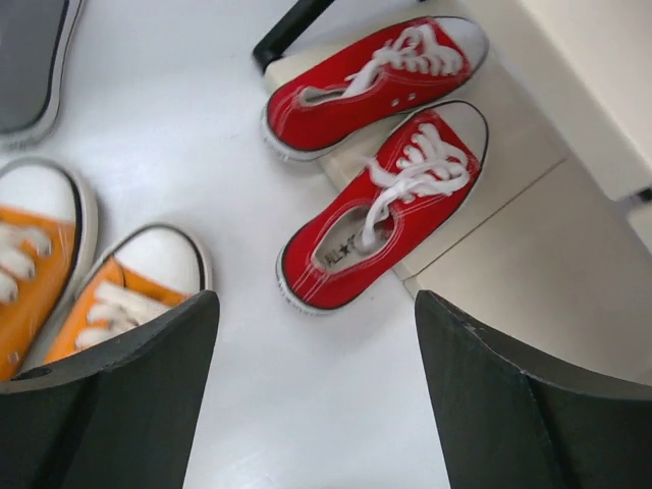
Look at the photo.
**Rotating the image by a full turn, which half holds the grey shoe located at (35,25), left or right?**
left

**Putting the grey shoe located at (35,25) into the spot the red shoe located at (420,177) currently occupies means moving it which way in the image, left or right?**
right

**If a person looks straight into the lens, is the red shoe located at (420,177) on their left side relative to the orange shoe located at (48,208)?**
yes

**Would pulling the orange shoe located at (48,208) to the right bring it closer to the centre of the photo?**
yes

